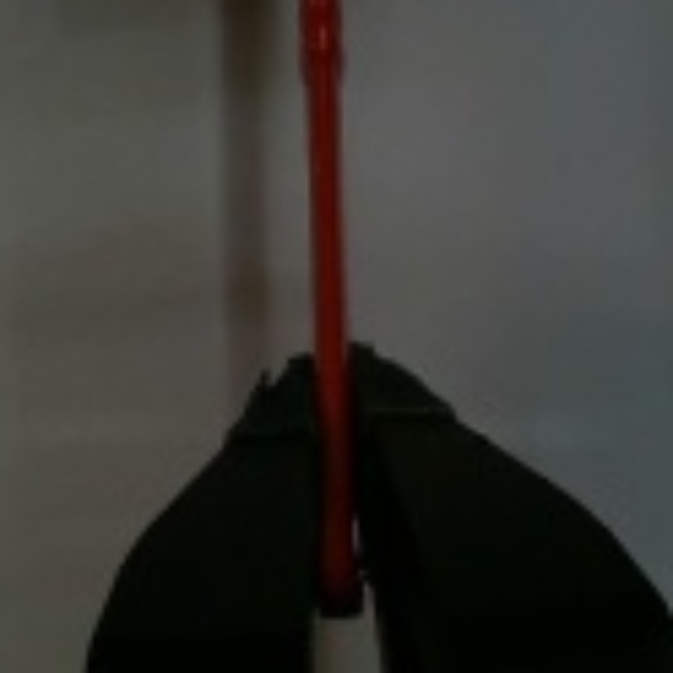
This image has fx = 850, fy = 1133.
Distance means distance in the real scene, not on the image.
**Between pixel [540, 187] and pixel [67, 257], what's the distance?**
They're about 11.4 centimeters apart.

**Between pixel [350, 366] and pixel [518, 339], what's the distance?**
They're about 8.4 centimeters apart.

**Between pixel [626, 51] and pixel [371, 143], what's the distance?**
They're about 6.0 centimeters apart.

**So how far away from us is pixel [67, 257] in this picture?**
I'd estimate 20.7 centimeters.

**Pixel [371, 143] — depth?**
Roughly 20.1 centimeters.

**Find the distance between pixel [350, 366] and the camera.**
Maybe 12.4 centimeters.

